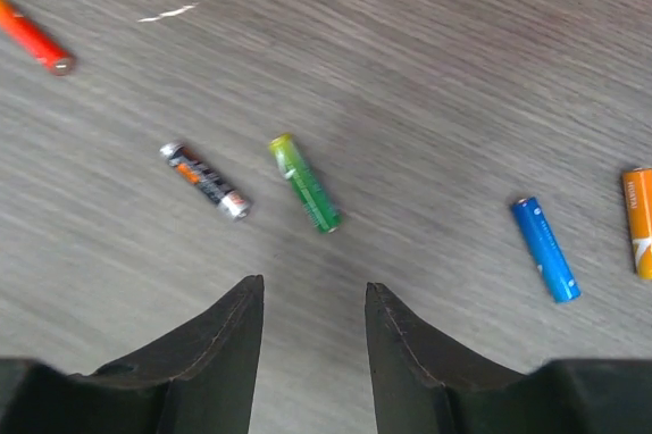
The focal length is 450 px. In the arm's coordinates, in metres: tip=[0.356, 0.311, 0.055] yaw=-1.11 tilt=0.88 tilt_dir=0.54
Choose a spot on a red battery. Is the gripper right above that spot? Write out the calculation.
Red battery: pixel (25, 32)
Going straight down, the gripper lands at: (322, 278)
Gap right in the image ≈ -0.125 m
Gap up in the image ≈ 0.101 m
Image right, in the arm's axes = (cos(yaw), sin(yaw)) = (cos(-1.11), sin(-1.11)) = (0.445, -0.896)
Image up, in the arm's axes = (-sin(yaw), cos(yaw)) = (0.896, 0.445)
Move = gap right * image right + gap up * image up = -0.125 * (0.445, -0.896) + 0.101 * (0.896, 0.445) = (0.035, 0.157) m
New position = tip + move = (0.356, 0.311) + (0.035, 0.157) = (0.391, 0.468) m
Distance to move = sqrt(0.035^2 + 0.157^2) = 0.161 m
Lined up (within 0.02 m)? 0.161 >= 0.02, so no
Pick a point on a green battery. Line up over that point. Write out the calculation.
Green battery: pixel (325, 216)
Going straight down, the gripper lands at: (322, 278)
Gap right in the image ≈ 0.001 m
Gap up in the image ≈ 0.025 m
Image right, in the arm's axes = (cos(yaw), sin(yaw)) = (cos(-1.11), sin(-1.11)) = (0.445, -0.896)
Image up, in the arm's axes = (-sin(yaw), cos(yaw)) = (0.896, 0.445)
Move = gap right * image right + gap up * image up = 0.001 * (0.445, -0.896) + 0.025 * (0.896, 0.445) = (0.023, 0.010) m
New position = tip + move = (0.356, 0.311) + (0.023, 0.010) = (0.379, 0.321) m
Distance to move = sqrt(0.023^2 + 0.010^2) = 0.025 m
Lined up before the move (within 0.02 m)? 0.025 >= 0.02, so no
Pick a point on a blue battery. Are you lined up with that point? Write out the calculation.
Blue battery: pixel (537, 233)
Going straight down, the gripper lands at: (322, 278)
Gap right in the image ≈ 0.084 m
Gap up in the image ≈ 0.019 m
Image right, in the arm's axes = (cos(yaw), sin(yaw)) = (cos(-1.11), sin(-1.11)) = (0.445, -0.896)
Image up, in the arm's axes = (-sin(yaw), cos(yaw)) = (0.896, 0.445)
Move = gap right * image right + gap up * image up = 0.084 * (0.445, -0.896) + 0.019 * (0.896, 0.445) = (0.054, -0.067) m
New position = tip + move = (0.356, 0.311) + (0.054, -0.067) = (0.410, 0.244) m
Distance to move = sqrt(0.054^2 + (-0.067)^2) = 0.086 m
Lined up (within 0.02 m)? 0.086 >= 0.02, so no
